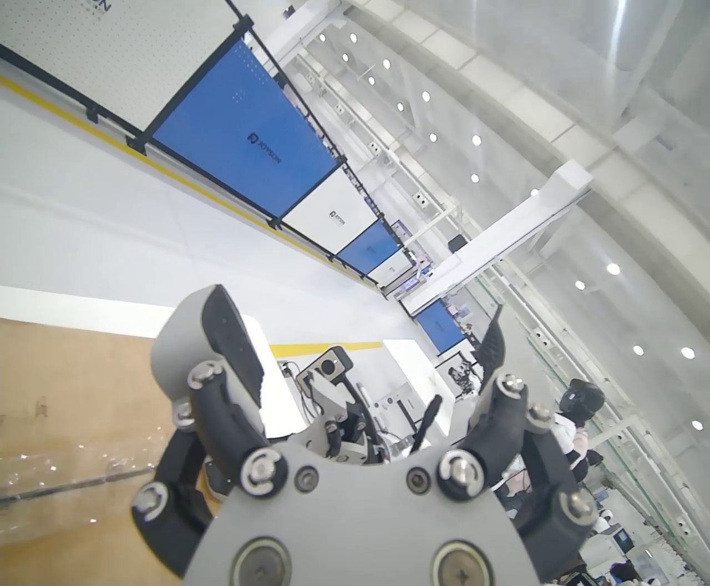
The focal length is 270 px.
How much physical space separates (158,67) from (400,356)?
2.335 m

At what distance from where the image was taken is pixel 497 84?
13.997 ft

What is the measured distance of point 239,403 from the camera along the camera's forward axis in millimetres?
78

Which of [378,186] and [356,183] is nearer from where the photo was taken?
[356,183]

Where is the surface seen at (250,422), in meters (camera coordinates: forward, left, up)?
(0.074, 0.032, -0.037)

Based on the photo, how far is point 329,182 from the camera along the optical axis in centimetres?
297.4

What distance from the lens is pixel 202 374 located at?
7.4 centimetres

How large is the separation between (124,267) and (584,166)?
5255 mm

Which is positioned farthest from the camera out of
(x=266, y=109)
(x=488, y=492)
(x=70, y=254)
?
(x=266, y=109)

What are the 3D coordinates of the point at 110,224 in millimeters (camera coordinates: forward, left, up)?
(1225, 1236, 335)

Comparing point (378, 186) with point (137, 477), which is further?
point (378, 186)

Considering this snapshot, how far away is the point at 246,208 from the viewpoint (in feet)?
9.273

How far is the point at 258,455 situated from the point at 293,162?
2.894 m

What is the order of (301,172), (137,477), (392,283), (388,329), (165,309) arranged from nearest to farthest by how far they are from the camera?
(137,477)
(165,309)
(301,172)
(388,329)
(392,283)

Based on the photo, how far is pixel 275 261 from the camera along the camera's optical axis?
2656mm

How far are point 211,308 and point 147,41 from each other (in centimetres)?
228.0

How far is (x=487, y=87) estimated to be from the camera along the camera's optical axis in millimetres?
4331

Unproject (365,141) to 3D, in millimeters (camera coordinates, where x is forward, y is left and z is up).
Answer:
(6524, -76, 3787)

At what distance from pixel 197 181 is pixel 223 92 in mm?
805

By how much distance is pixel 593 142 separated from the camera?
360.9 cm

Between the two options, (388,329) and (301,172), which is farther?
(388,329)

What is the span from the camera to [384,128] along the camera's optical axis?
6.523 meters

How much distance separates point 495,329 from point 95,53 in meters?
2.382
